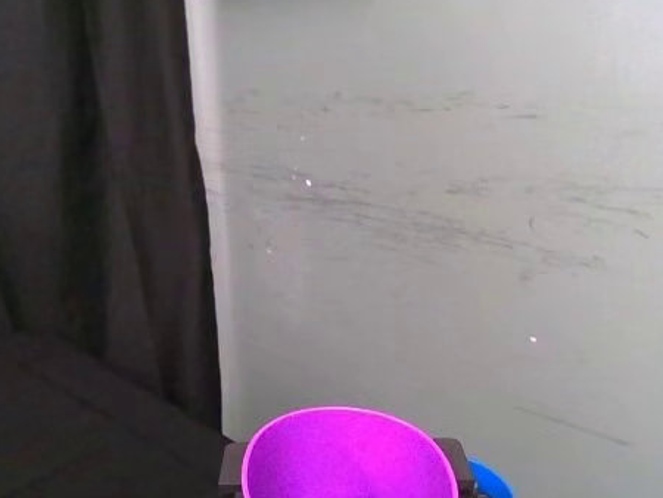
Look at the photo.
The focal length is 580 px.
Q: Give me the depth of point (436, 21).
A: roughly 24.6 in
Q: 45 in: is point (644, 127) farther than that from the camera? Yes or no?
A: no
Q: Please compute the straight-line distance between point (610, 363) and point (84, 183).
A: roughly 27.4 in
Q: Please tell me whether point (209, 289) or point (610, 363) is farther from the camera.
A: point (209, 289)
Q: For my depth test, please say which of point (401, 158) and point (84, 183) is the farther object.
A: point (84, 183)
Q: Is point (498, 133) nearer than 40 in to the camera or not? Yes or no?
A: yes
